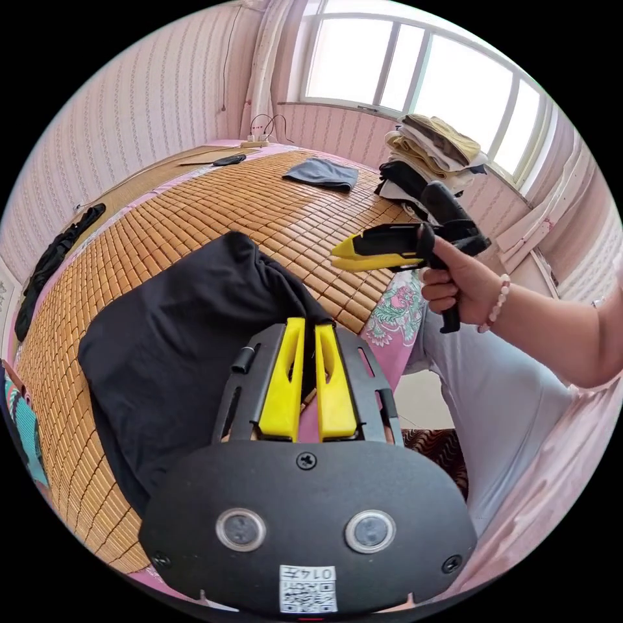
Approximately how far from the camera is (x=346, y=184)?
51.7cm

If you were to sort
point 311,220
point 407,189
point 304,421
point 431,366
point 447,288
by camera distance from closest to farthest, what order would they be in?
point 447,288 → point 304,421 → point 431,366 → point 311,220 → point 407,189

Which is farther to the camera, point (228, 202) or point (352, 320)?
point (228, 202)

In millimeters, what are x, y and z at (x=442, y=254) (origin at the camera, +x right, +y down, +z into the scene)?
(133, -65, 155)

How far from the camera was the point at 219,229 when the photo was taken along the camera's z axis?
1.227 ft

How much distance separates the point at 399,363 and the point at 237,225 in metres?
0.46

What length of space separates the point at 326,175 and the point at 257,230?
1.466ft

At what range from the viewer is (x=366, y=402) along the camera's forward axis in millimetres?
70

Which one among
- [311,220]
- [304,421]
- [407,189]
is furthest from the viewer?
[407,189]

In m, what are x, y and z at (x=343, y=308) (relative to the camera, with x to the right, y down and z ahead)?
(0.049, -0.016, 0.301)

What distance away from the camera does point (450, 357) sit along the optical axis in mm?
282

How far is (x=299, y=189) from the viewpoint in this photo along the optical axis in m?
0.53

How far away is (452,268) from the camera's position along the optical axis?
0.511 feet

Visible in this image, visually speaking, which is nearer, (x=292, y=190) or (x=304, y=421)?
(x=304, y=421)

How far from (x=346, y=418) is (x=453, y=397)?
326 millimetres

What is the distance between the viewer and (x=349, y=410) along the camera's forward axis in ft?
0.22

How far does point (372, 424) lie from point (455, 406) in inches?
12.57

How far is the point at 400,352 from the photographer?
29.4 cm

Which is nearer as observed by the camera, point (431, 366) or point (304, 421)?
point (304, 421)

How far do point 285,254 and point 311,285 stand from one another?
0.09 meters

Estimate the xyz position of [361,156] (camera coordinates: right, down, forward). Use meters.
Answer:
(0.413, -1.427, 1.203)

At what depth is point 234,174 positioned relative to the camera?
0.57 meters

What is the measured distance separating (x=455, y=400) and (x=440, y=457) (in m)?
0.16
